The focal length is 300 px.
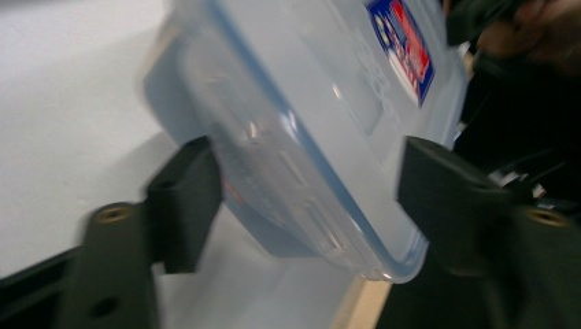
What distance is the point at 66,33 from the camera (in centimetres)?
15.6

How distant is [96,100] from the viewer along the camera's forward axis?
14.6 centimetres

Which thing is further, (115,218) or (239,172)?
(239,172)

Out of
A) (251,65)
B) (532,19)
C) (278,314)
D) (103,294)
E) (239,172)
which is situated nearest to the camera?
(103,294)

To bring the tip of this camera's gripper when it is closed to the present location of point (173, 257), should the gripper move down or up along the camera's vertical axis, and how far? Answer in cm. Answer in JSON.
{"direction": "down", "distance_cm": 2.2}

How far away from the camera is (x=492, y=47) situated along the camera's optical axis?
0.26 meters

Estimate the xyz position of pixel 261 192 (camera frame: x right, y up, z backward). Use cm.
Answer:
(-1.0, -1.0, -10.4)

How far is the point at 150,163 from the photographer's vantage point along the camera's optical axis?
142 mm

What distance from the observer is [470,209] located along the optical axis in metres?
0.07

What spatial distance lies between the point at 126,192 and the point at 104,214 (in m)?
0.07

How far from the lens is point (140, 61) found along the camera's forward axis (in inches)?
6.65

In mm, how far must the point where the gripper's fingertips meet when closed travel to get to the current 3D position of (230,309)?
71

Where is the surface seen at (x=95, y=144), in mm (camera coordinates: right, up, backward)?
(-90, 9, -136)

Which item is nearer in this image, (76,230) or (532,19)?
(76,230)

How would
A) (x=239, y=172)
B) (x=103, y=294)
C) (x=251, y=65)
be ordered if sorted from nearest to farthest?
(x=103, y=294), (x=251, y=65), (x=239, y=172)

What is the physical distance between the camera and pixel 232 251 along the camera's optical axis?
0.14 m

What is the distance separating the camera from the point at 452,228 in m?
0.08

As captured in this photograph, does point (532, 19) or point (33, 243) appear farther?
point (532, 19)

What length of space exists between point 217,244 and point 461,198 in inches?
4.07

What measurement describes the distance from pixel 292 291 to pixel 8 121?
145 mm

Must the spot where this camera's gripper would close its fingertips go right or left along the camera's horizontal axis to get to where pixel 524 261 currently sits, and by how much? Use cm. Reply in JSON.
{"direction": "right", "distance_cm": 3.7}

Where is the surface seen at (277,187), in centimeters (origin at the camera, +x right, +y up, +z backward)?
(-0.4, -0.7, -9.7)

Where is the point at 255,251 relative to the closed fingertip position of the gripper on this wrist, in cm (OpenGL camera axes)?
(-2.7, -4.0, -3.3)

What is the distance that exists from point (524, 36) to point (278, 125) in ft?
0.86

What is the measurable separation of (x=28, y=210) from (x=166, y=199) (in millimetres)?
83

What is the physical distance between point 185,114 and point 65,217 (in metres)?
0.07

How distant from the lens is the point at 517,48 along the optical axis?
250mm
